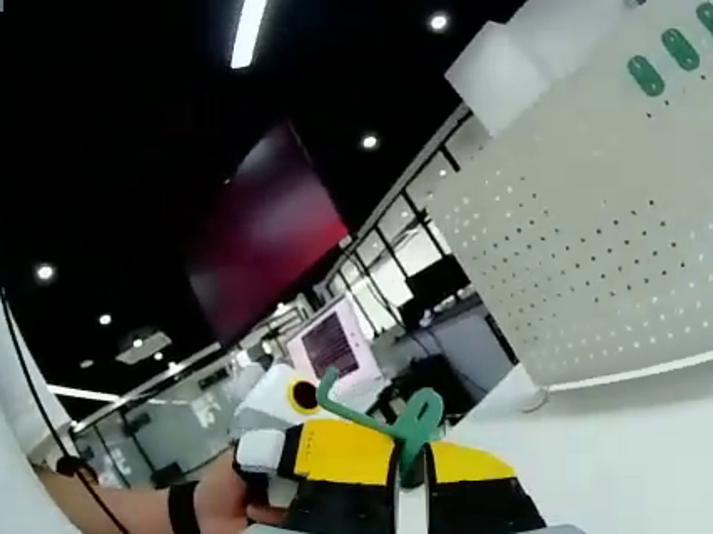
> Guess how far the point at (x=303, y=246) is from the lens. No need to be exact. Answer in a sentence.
Along the camera's viewing axis, the point at (x=303, y=246) is 78 cm out.
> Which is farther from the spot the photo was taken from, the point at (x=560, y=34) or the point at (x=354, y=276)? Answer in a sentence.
Comparing how far the point at (x=560, y=34) and the point at (x=354, y=276) are from the camera, the farther is the point at (x=354, y=276).
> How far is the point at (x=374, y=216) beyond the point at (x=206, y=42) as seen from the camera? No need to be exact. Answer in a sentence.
Seen from the camera, the point at (x=374, y=216) lies further off than the point at (x=206, y=42) by about 364 cm.
